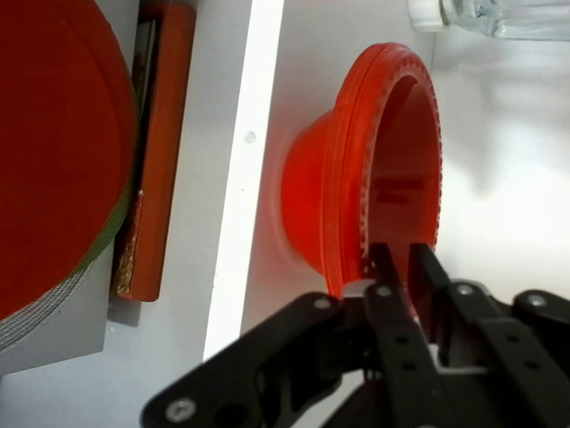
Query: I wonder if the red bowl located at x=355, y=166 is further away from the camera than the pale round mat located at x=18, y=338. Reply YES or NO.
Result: NO
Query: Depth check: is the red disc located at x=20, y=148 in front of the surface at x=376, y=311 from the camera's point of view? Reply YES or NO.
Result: NO
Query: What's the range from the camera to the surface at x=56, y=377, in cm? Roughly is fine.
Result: 74 cm
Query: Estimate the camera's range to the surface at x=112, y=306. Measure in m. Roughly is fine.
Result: 0.70 m
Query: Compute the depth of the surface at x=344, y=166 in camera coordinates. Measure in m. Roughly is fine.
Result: 0.17 m
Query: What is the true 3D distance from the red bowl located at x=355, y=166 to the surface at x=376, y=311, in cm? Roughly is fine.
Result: 7 cm
